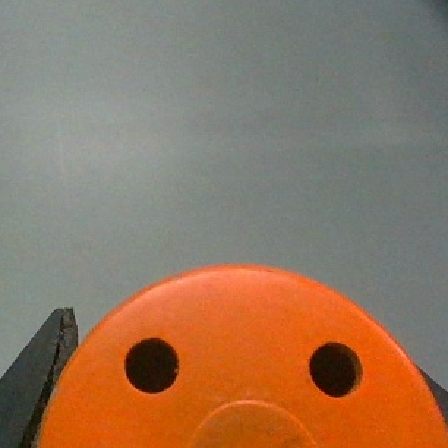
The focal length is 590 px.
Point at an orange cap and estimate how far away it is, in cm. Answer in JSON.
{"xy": [239, 403], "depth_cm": 6.4}
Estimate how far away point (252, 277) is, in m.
0.07
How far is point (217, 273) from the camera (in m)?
0.07
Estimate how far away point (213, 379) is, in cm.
6.5
